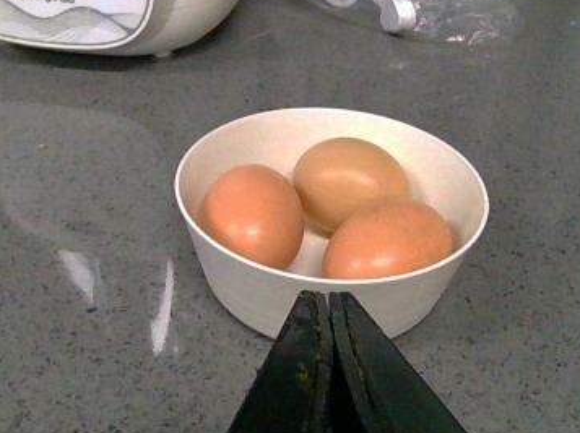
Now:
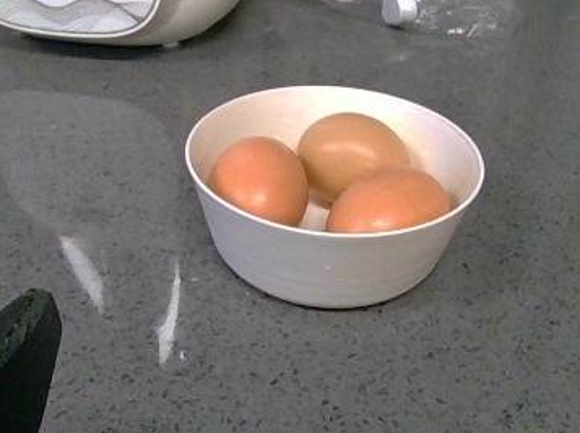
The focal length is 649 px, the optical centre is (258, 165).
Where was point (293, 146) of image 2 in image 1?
[288, 174]
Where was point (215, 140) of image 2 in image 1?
[206, 169]
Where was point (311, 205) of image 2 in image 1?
[307, 234]
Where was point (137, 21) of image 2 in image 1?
[127, 33]
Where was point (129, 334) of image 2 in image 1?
[115, 380]
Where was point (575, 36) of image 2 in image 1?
[578, 43]
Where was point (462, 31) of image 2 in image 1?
[462, 39]
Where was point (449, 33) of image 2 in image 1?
[449, 41]
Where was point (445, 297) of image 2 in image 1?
[447, 335]
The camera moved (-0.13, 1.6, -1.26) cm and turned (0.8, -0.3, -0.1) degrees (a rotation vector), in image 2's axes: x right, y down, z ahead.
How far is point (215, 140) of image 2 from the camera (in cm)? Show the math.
Same point in image 1: (206, 169)
Lens distortion: small
Without the rotation = (206, 169) rotated by (-0.8, 0.3, 0.1) degrees = (209, 178)
Disparity in y = 178 - 140 = 38 px
Pixels from centre = 178 - 165 = 13 px
Depth = (focal length × move down - pixels from centre × move ahead) / disparity = (649 × 1.6 - 13 × (-1.26)) / 38 = (1038.4 - (-16.38)) / 38 = 1054.78 / 38 = 27.8 cm
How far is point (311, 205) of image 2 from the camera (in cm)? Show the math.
Same point in image 1: (307, 234)
Lens distortion: small
Without the rotation = (307, 234) rotated by (-0.8, 0.3, 0.1) degrees = (310, 243)
Disparity in y = 243 - 205 = 38 px
Pixels from centre = 243 - 165 = 78 px
Depth = (focal length × move down - pixels from centre × move ahead) / disparity = (649 × 1.6 - 78 × (-1.26)) / 38 = (1038.4 - (-98.28)) / 38 = 1136.68 / 38 = 29.9 cm
